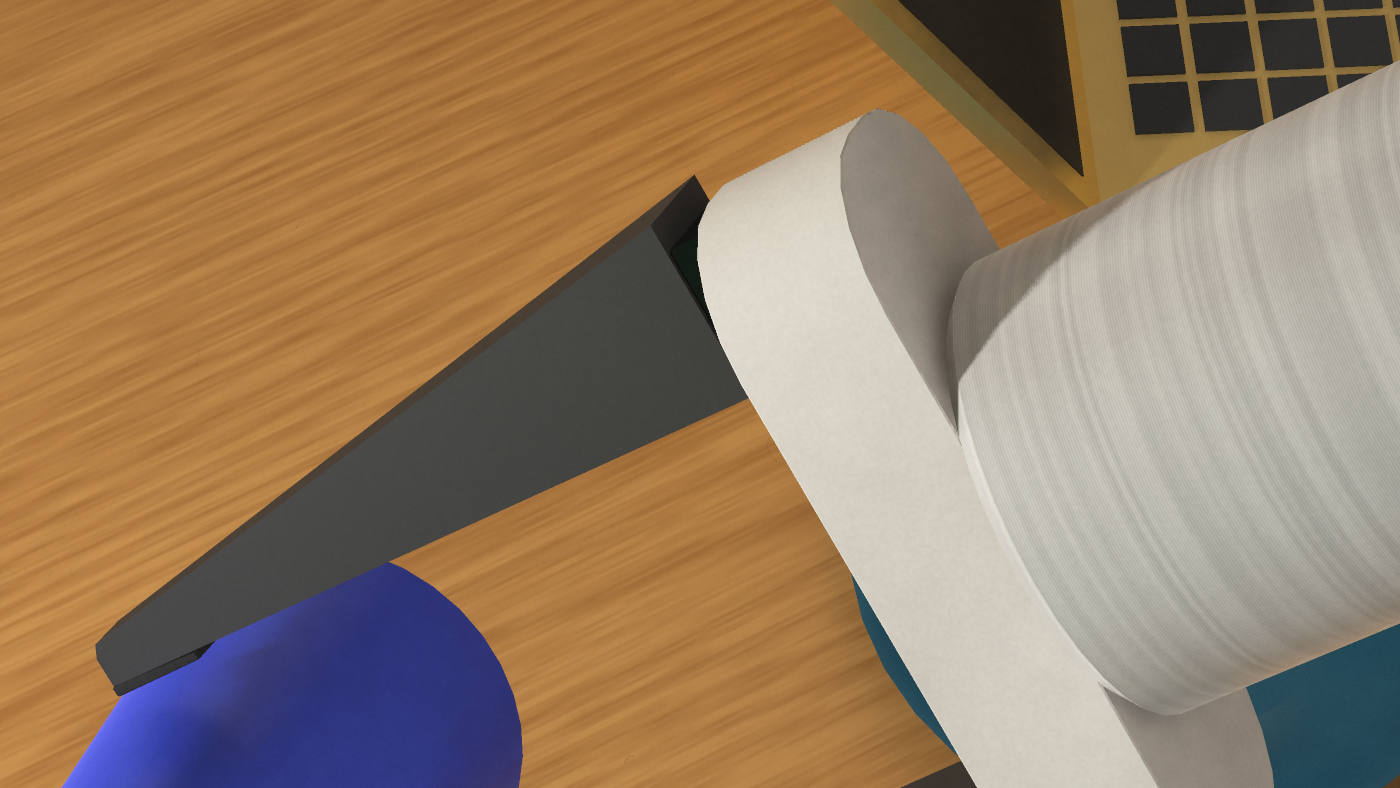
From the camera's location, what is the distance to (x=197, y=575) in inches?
25.85

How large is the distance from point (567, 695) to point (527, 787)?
27 mm

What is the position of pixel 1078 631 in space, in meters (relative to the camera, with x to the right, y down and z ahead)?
(0.052, 0.033, 0.587)

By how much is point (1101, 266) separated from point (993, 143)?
51.7 centimetres

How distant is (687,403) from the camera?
0.617m

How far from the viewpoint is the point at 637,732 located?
1.071m

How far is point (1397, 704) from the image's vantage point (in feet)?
3.488

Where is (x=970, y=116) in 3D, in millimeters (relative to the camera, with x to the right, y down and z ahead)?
(69, -71, 1089)

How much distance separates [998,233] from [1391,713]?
0.176m

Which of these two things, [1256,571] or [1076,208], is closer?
[1256,571]

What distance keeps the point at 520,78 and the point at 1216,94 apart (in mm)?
190

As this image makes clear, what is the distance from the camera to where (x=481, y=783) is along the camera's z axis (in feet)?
2.317

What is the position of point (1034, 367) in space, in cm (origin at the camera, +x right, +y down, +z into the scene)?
(4.6, -0.4, 58.4)

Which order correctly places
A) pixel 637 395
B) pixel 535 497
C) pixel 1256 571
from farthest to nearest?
pixel 535 497, pixel 637 395, pixel 1256 571

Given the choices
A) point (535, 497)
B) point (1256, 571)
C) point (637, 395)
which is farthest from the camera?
point (535, 497)

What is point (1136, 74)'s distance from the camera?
45.64 inches

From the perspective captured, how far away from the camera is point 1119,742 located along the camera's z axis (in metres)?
0.601

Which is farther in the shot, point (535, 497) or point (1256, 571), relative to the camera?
point (535, 497)

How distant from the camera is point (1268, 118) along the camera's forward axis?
3.786 feet

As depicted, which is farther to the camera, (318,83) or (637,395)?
(318,83)

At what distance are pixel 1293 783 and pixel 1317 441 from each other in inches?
19.60

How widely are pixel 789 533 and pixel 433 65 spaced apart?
17.4cm

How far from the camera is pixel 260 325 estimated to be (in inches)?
44.44
